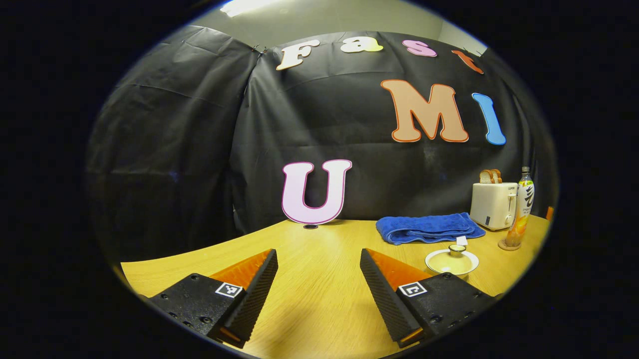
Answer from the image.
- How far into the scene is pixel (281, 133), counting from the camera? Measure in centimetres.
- Estimated at 68.3 centimetres.
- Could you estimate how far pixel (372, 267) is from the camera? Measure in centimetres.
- It's about 10.7 centimetres away.
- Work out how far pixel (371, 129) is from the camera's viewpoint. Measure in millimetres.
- The camera is 556 millimetres from pixel (371, 129).
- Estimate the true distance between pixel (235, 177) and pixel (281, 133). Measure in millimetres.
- Just about 318 millimetres.
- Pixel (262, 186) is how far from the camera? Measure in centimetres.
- 69.0 centimetres.
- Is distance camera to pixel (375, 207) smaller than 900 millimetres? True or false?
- true
